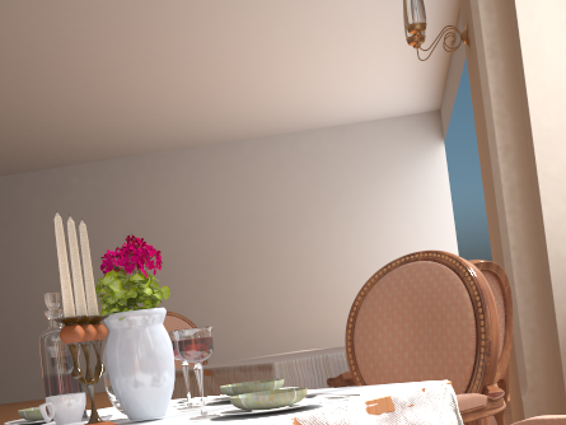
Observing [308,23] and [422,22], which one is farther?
[308,23]

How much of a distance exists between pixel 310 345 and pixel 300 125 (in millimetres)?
3691

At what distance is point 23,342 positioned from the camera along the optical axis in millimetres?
19593

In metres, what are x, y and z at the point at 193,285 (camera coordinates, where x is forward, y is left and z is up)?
(19.37, 1.54, -1.26)

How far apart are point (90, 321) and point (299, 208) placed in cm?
1763

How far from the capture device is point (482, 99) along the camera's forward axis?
4.76m

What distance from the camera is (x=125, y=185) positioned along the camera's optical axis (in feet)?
64.5

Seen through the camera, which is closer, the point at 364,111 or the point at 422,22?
the point at 422,22

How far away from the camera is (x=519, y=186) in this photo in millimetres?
4678

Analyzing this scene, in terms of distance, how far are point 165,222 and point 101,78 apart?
6.08 m

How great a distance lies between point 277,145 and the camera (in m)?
19.4

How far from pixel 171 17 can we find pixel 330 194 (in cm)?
812

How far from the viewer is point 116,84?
1413 cm

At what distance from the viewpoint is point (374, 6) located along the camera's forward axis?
12.2 meters

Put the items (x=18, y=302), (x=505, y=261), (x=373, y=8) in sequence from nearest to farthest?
(x=505, y=261)
(x=373, y=8)
(x=18, y=302)

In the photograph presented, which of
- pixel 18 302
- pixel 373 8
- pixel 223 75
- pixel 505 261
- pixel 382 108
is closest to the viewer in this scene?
pixel 505 261

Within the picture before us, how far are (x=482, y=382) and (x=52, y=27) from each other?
31.4 ft

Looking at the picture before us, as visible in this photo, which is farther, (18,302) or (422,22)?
(18,302)

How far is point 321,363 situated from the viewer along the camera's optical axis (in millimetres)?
3920

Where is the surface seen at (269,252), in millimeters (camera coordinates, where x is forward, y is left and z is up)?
(19283, 242, -688)

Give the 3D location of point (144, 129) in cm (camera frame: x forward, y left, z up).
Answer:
(1731, 212, 126)

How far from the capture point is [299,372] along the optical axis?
3850 mm

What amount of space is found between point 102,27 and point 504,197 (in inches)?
300
